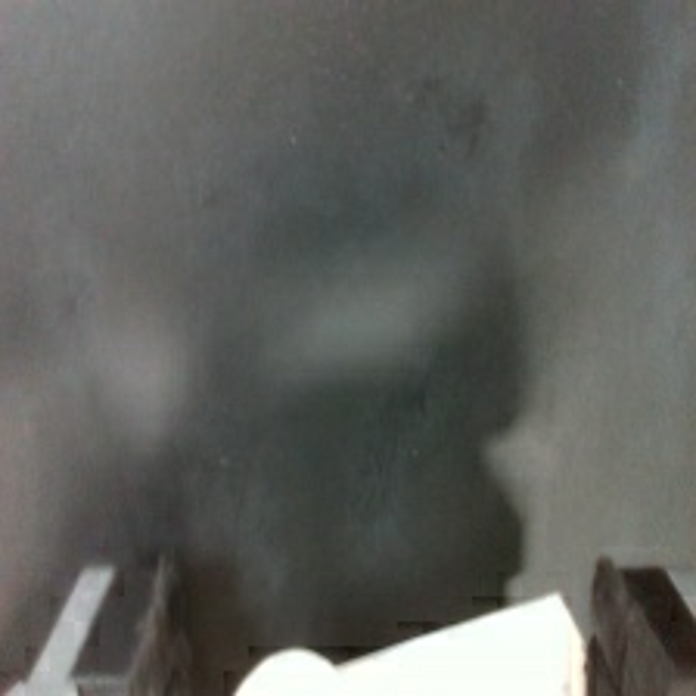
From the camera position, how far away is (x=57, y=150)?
7.3 centimetres

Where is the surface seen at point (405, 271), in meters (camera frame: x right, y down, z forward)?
(0.009, -0.007, 0.088)

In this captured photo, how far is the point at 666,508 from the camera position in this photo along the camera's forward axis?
0.114m

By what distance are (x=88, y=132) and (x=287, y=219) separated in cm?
3.0

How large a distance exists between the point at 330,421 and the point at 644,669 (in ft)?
0.176

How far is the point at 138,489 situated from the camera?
86 millimetres

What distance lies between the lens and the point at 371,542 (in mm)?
98

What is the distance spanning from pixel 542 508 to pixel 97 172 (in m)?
0.092

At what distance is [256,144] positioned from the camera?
0.257 ft

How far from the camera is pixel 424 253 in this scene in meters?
0.088

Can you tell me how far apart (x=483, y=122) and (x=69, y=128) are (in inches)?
2.59

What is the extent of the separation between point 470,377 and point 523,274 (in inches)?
0.58

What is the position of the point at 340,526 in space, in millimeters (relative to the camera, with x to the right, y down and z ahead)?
(-2, 20, 96)

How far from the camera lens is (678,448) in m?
0.111

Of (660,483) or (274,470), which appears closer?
(274,470)

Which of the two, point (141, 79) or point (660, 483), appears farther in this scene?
point (660, 483)

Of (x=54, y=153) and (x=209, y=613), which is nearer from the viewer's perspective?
(x=54, y=153)

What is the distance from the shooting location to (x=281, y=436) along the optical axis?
0.294 feet

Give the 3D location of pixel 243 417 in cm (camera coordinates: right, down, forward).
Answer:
(-1.9, 0.8, 8.7)

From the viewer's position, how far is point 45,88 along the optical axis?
0.232 feet

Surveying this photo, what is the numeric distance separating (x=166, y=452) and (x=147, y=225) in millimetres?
23
